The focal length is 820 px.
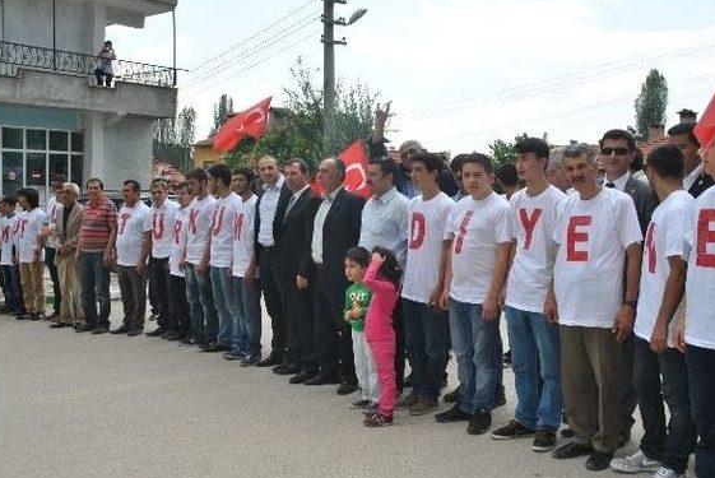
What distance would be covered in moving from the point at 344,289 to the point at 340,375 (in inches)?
37.3

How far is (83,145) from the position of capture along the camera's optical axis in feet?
82.0

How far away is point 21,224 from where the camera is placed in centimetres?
1196

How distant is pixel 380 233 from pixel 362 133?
54.7 feet

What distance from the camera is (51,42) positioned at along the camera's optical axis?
24.6m

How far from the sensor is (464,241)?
604 centimetres

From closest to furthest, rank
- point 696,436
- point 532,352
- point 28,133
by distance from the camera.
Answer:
point 696,436, point 532,352, point 28,133

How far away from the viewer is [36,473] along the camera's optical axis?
16.7 ft

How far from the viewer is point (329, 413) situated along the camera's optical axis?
6568mm

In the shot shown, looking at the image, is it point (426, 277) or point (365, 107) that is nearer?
point (426, 277)

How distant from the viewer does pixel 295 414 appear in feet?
21.4

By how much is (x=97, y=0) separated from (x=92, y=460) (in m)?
22.8

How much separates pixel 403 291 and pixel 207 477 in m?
2.34

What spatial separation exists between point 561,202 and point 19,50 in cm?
2190

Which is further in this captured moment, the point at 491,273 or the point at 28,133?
the point at 28,133

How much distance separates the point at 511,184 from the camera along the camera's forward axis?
24.5ft

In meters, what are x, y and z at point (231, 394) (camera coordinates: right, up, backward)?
(-1.10, -1.36, -7.21)

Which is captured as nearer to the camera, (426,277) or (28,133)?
(426,277)

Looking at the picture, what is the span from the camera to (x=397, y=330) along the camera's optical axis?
23.4 feet

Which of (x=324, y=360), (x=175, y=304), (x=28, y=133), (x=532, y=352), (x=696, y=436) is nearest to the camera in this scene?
(x=696, y=436)

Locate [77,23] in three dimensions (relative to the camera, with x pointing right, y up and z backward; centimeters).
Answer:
(-868, 667, -2539)

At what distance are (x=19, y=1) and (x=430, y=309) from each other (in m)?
21.6

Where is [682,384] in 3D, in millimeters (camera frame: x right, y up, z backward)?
(1809, -808, -4614)
